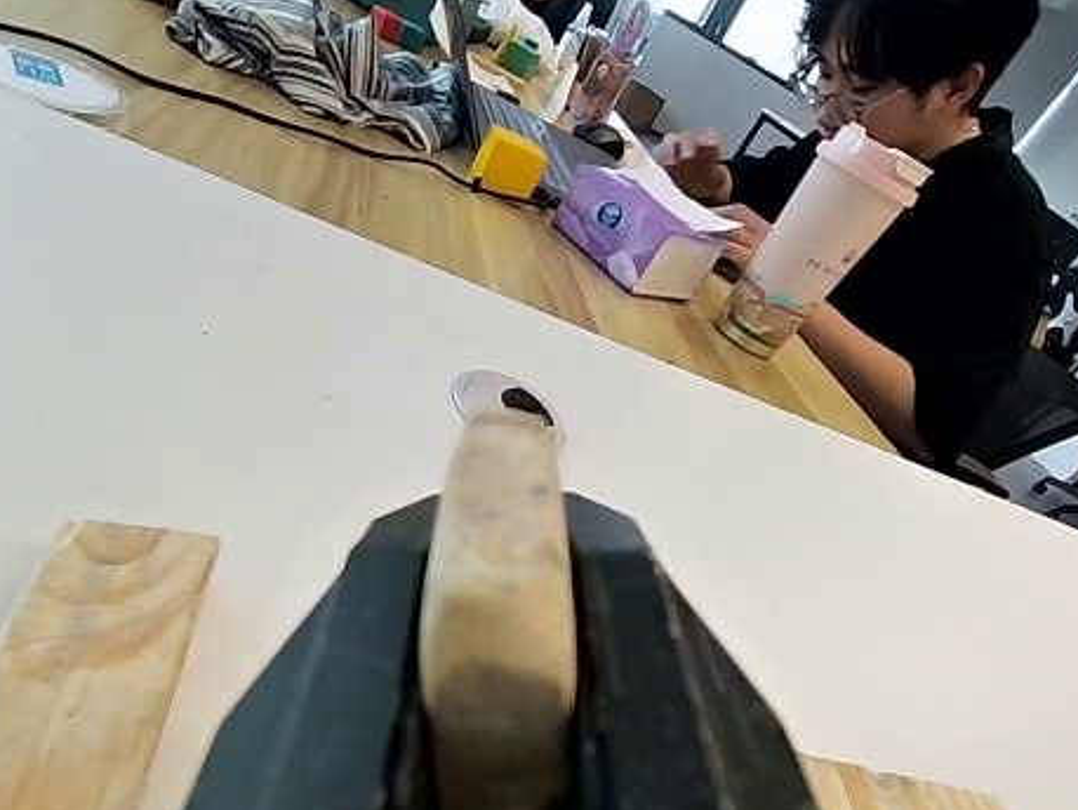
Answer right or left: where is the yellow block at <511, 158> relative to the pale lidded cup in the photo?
left
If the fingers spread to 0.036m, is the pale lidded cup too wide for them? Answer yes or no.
yes
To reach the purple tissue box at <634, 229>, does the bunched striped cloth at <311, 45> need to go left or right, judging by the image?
right
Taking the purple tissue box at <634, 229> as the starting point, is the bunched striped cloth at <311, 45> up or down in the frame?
up
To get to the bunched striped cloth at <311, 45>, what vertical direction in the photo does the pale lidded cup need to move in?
up
